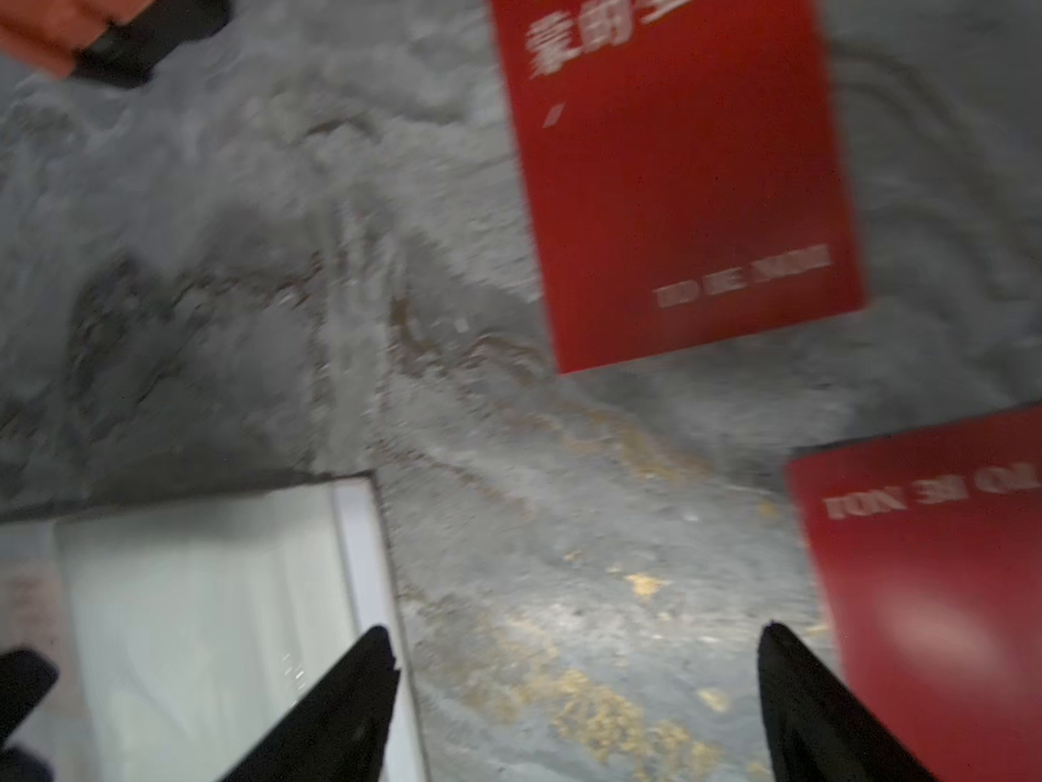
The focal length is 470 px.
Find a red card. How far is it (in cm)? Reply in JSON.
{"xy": [682, 168], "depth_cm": 14.2}
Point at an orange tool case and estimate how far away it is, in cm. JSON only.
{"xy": [95, 27], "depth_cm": 19.1}
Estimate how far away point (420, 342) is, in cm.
18.4
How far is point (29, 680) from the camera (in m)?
0.144
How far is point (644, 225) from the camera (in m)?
0.148
